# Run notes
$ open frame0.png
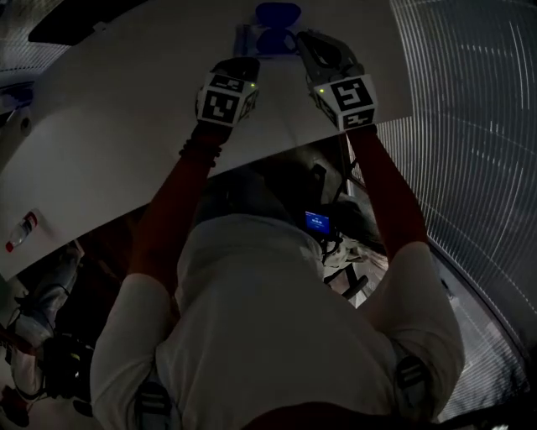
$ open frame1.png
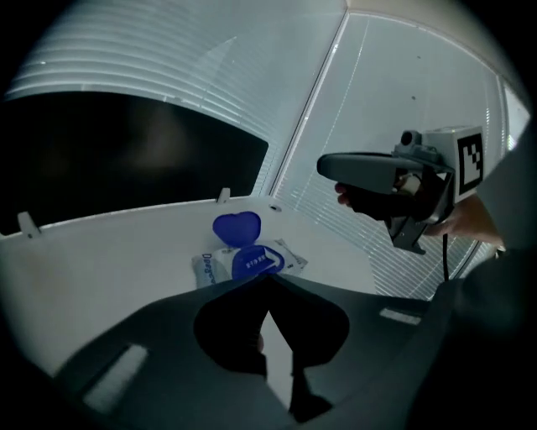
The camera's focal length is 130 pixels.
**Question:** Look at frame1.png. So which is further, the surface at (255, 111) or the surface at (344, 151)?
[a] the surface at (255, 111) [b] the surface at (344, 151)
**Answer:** b

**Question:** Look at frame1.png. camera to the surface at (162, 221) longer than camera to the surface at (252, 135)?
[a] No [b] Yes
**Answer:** a

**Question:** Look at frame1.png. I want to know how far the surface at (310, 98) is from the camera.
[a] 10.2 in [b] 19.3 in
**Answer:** b

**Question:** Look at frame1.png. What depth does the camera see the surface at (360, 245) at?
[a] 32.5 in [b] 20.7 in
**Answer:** b

